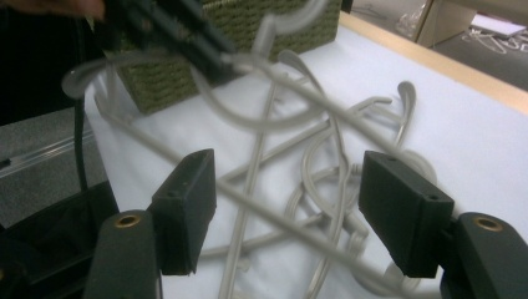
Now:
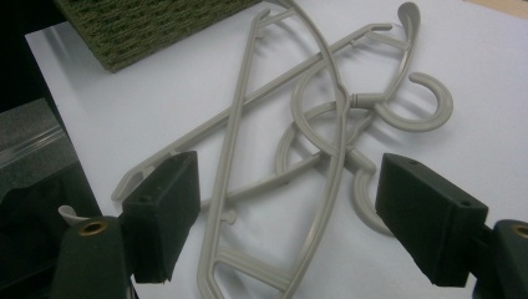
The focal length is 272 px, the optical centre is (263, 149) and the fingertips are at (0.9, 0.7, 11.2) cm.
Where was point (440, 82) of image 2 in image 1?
[426, 161]
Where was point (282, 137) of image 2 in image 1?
[291, 194]
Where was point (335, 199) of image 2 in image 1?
[334, 252]
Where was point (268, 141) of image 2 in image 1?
[279, 196]
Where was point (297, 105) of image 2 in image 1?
[306, 166]
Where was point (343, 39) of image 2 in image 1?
[349, 109]
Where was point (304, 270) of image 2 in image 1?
out of view
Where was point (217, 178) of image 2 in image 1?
[235, 228]
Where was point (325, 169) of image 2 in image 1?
[326, 229]
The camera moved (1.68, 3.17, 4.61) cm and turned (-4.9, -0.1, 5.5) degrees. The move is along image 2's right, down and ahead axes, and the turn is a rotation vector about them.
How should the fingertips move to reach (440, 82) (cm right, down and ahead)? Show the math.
Same point in image 1: (426, 161)
Lens distortion: small
With the camera's turn undone = (426, 161) rotated by (4.9, 0.1, -5.5) degrees = (426, 122)
Shift in y = 122 - 82 = 40 px
Pixels from centre = 122 - 149 = -27 px
Depth = (focal length · move down - pixels from centre · move ahead) / shift = (272 · 3.17 - (-27) · 4.61) / 40 = (862.24 - (-124.47)) / 40 = 986.71 / 40 = 24.7 cm
Right of the camera ≈ 16.3 cm
Down from the camera ≈ -6.1 cm
Offset = (right, down, depth) - fingertips = (16.3, -6.1, 24.7) - (0.9, 0.7, 11.2) = (15.4, -6.8, 13.5) cm
Between the fingers? no
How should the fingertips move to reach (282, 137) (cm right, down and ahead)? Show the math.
Same point in image 1: (291, 194)
Lens distortion: small
With the camera's turn undone = (291, 194) rotated by (4.9, 0.1, -5.5) degrees = (294, 168)
Shift in y = 168 - 137 = 31 px
Pixels from centre = 168 - 149 = 19 px
Depth = (focal length · move down - pixels from centre · move ahead) / shift = (272 · 3.17 - 19 · 4.61) / 31 = (862.24 - 87.59) / 31 = 774.65 / 31 = 25.0 cm
Right of the camera = (x - centre x) · depth / focal length = (282 - 263) · 25.0 / 272 = 1.7 cm
Down from the camera = (y - centre y) · depth / focal length = (137 - 149) · 25.0 / 272 = -1.1 cm
Offset = (right, down, depth) - fingertips = (1.7, -1.1, 25.0) - (0.9, 0.7, 11.2) = (0.8, -1.8, 13.8) cm
Between the fingers? no
